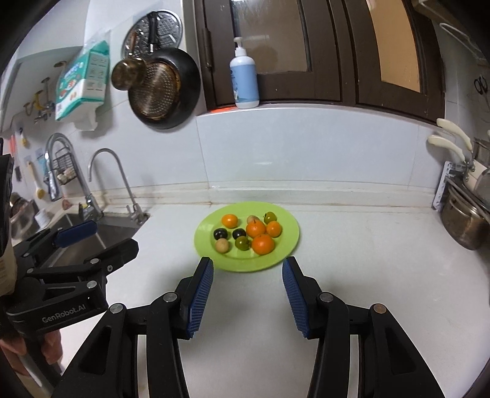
1. How wide is the orange at [262, 245] from the gripper's point of view, in m? A rough figure will do.
0.04
2. Looking at this photo, what's the depth of the lime-green plate at [237, 260], in m? A rough figure will do.
0.33
3. Quick one: depth of the orange at [262, 245], in m? A rough figure will do.
0.33
